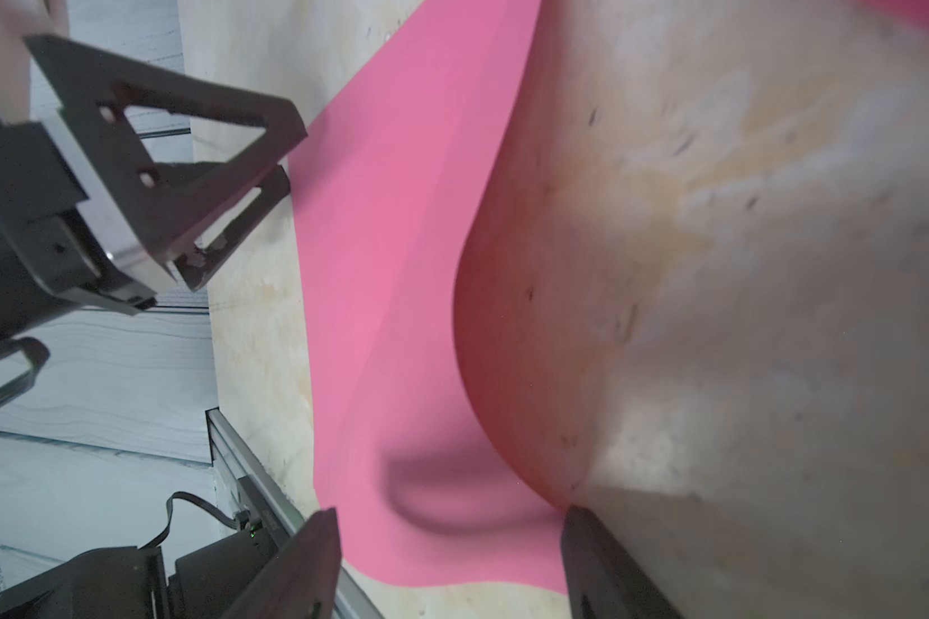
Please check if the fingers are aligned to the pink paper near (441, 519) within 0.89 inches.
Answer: No.
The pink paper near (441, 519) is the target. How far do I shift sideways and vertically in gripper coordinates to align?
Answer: It's 0.5 centimetres to the left and 3.3 centimetres down.
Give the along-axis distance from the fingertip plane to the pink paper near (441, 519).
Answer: Roughly 2.3 centimetres ahead of the tips.
